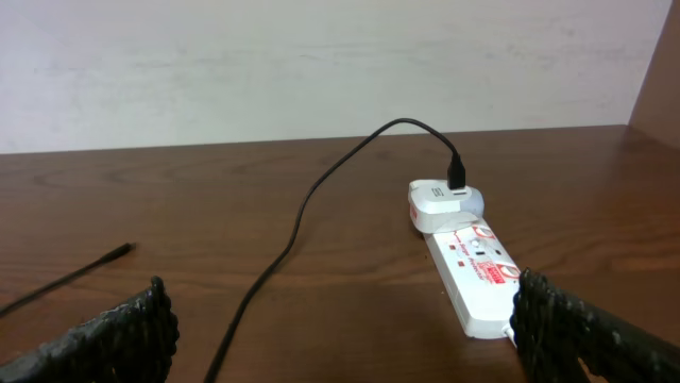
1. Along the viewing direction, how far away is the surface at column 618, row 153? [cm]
52.5 cm
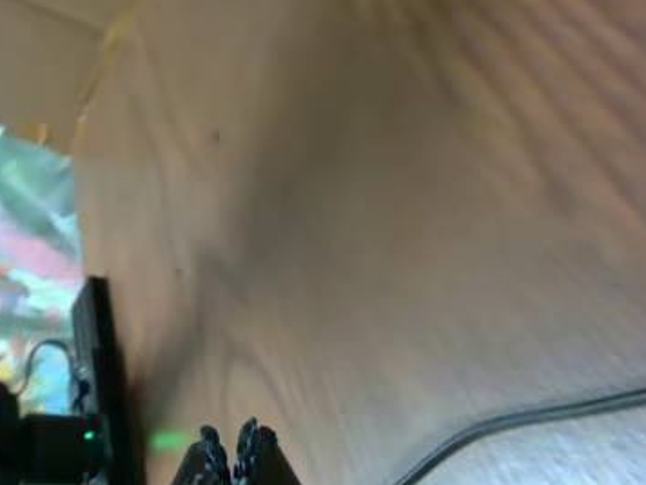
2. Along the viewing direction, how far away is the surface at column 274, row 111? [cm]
43.2 cm
